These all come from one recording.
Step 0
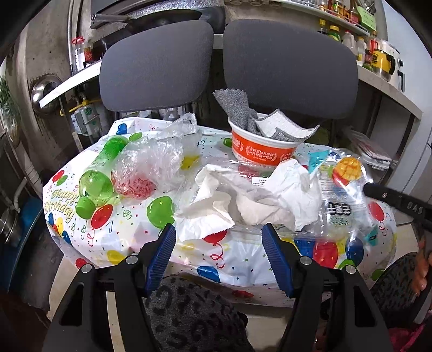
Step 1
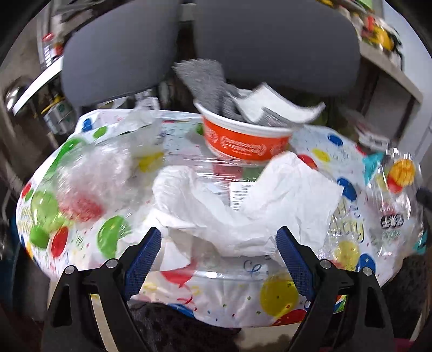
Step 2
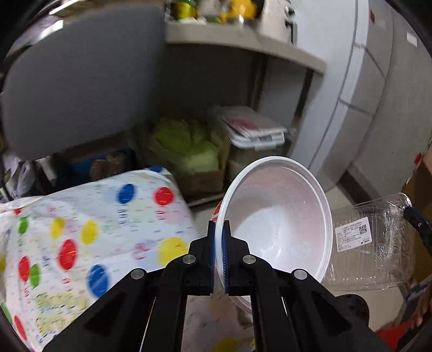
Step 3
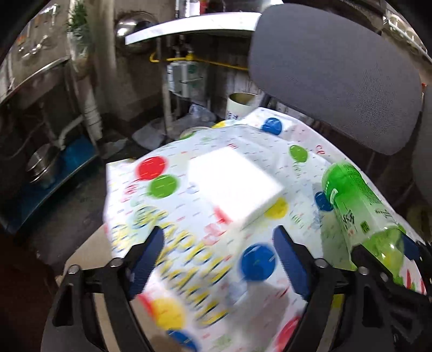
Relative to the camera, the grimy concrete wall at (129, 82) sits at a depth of 79.2 centimeters.
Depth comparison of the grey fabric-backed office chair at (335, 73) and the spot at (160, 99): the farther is the spot at (160, 99).
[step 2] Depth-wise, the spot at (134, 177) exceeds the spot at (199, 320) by 15.5 centimeters.
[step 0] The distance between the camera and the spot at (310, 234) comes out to 18.8 centimeters.
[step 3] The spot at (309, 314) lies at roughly 4.0 centimeters from the camera.
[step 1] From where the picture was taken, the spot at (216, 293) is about 12.4 centimeters away.
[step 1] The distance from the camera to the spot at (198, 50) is 26.2 centimeters.
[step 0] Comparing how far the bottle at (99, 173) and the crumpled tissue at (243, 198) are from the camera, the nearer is the crumpled tissue.
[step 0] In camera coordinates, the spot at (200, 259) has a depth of 19.6 centimeters.
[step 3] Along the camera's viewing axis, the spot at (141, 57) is 72.3 centimeters out.
